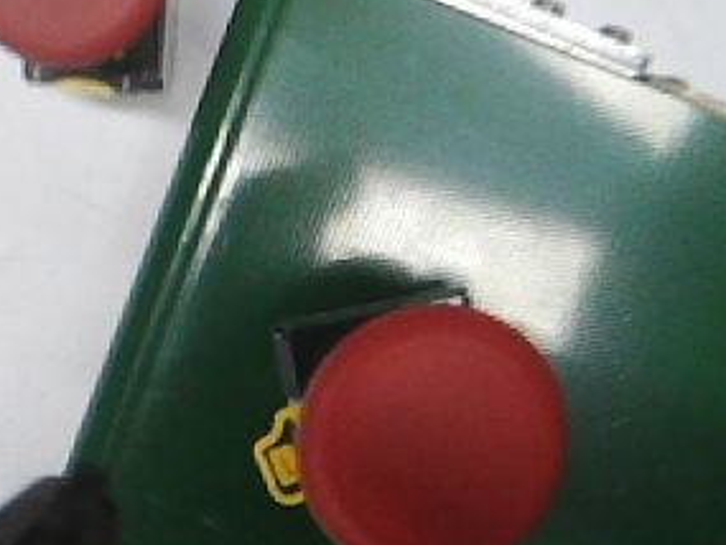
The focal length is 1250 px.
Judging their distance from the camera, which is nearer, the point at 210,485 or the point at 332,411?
the point at 332,411

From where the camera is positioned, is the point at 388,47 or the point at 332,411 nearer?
the point at 332,411

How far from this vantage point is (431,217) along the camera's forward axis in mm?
242

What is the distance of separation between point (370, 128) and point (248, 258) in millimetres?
34

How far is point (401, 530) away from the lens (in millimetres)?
183

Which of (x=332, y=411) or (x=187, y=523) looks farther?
(x=187, y=523)

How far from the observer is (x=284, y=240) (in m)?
0.241

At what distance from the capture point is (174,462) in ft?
0.795

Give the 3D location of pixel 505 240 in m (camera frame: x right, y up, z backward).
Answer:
(0.028, 0.006, -0.244)

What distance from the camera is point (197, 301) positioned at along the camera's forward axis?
0.241m

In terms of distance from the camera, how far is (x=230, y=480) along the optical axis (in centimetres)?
24.3

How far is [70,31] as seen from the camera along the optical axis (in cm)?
23.2

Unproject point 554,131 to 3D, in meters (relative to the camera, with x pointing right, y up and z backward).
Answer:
(0.037, 0.028, -0.242)

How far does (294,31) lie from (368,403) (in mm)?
87

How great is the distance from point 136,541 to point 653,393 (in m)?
0.105

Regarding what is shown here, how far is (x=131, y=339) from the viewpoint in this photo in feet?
0.802

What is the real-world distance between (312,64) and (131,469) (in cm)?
8.4

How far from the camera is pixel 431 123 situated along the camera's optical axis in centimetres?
24.1

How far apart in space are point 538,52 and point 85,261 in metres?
0.129

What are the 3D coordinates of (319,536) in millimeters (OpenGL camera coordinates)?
(-8, -51, -245)

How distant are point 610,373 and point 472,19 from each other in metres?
0.075
